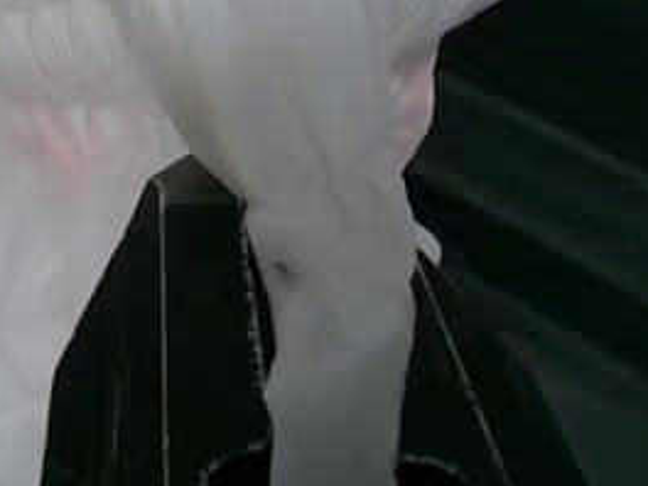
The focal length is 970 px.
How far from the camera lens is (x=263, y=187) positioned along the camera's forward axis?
0.069 metres

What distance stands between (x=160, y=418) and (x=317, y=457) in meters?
0.011

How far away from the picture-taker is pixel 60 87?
10.9 centimetres

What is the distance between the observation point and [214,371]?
0.063 metres

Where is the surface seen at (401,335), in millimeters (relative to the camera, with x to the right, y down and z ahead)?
(5, 6, 67)

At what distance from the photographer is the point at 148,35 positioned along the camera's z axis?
2.58 inches

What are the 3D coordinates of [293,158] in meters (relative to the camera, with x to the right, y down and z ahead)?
(-0.002, -0.006, 0.068)

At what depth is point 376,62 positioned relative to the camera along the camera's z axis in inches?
2.63

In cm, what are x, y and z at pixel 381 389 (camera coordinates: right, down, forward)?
(0.4, 0.9, 6.5)

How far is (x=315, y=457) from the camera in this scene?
64 millimetres

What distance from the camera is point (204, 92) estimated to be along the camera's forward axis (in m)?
0.066

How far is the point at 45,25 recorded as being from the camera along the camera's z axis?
3.92 inches

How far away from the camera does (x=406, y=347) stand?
6.7 cm
